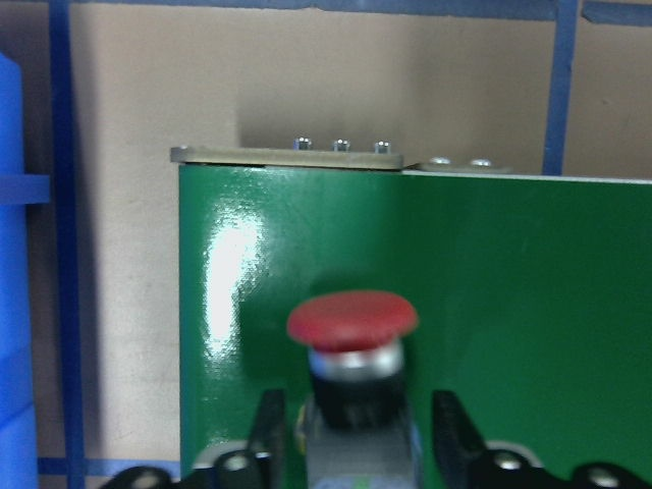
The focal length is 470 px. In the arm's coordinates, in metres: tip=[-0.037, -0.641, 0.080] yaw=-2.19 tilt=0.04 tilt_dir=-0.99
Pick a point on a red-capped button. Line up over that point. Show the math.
Red-capped button: at (357, 320)
Spot straight below the gripper: (365, 415)
Offset right in the picture ≈ -0.003 m
Offset up in the picture ≈ 0.039 m
Picture right, in the arm's axes = (cos(yaw), sin(yaw)) = (cos(-2.19), sin(-2.19)) = (-0.580, -0.814)
Picture up, in the arm's axes = (-sin(yaw), cos(yaw)) = (0.814, -0.580)
Move = offset right × picture right + offset up × picture up = -0.003 × (-0.580, -0.814) + 0.039 × (0.814, -0.580) = (0.033, -0.020) m
Target = tip + move = (-0.037, -0.641) + (0.033, -0.020) = (-0.004, -0.661) m
Distance to move = √(0.033² + (-0.020)²) = 0.039 m
Lined up before moving (within 0.02 m)? 0.039 ≥ 0.02, so no
